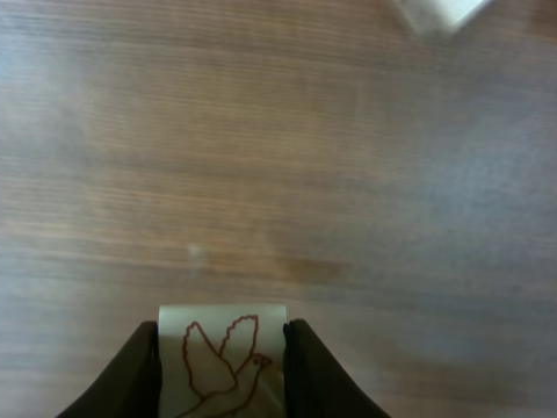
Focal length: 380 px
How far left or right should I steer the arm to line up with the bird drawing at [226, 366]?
Right by 1 mm

